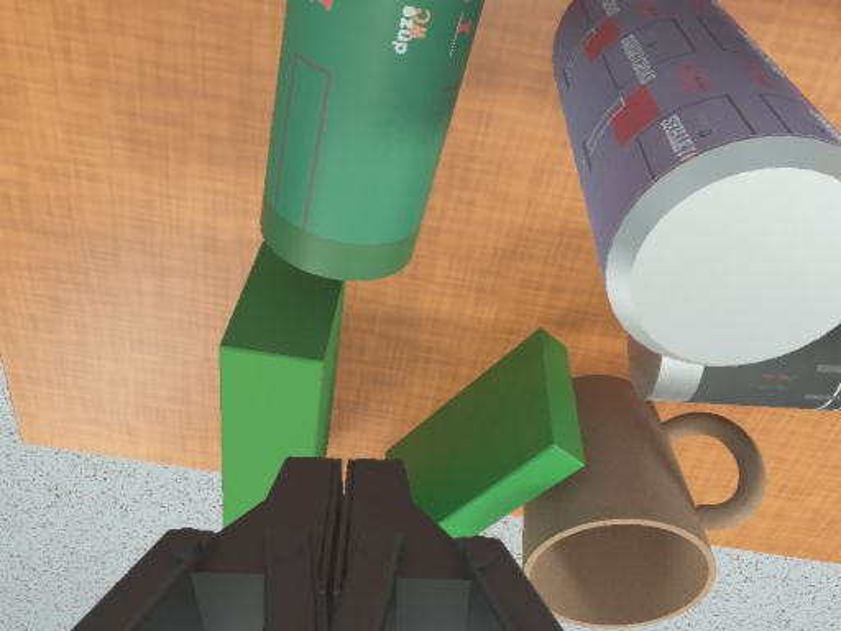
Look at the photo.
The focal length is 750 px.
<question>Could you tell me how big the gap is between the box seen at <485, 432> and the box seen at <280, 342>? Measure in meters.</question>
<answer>0.029</answer>
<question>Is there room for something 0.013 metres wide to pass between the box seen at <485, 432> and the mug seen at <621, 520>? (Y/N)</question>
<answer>N</answer>
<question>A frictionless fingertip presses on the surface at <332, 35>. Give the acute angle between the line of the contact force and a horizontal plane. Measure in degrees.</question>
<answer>66</answer>
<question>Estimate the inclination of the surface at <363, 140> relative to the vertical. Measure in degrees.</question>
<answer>84</answer>
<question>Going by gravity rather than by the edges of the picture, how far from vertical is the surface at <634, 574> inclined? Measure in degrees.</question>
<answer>4</answer>
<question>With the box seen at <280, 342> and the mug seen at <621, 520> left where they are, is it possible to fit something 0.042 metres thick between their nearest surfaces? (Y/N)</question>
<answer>Y</answer>
